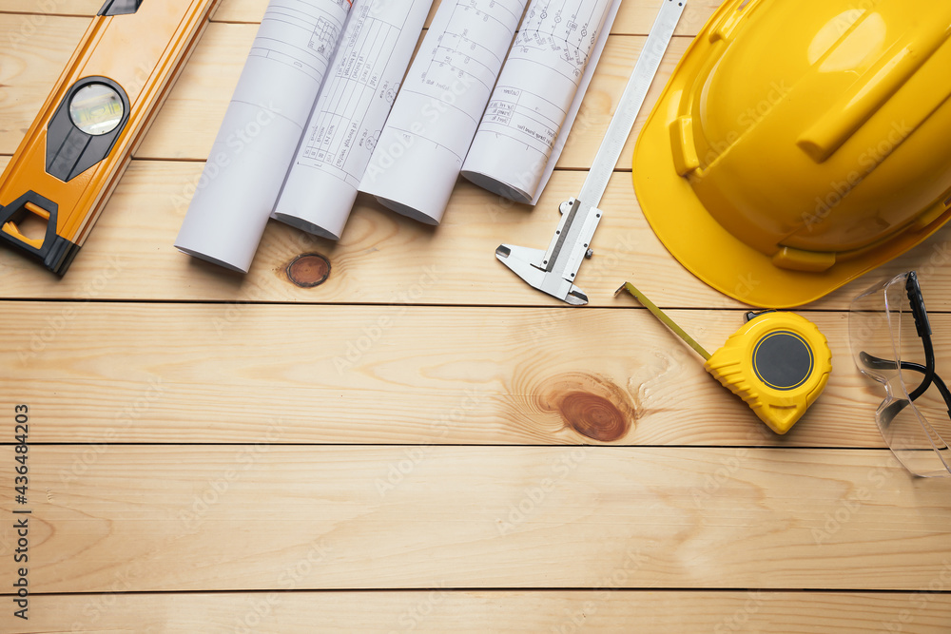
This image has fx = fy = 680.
What is the real-world size of the yellow tape measure at pixel 766,362 at its longest? Report lengths in centimeters. Digits only.
Answer: 14
Width of the yellow tape measure at pixel 766,362 greater than 4cm?
Answer: Yep
How far from the camera would you say the yellow tape measure at pixel 766,362 is? Report lengths in centimeters. Digits only.
Answer: 42
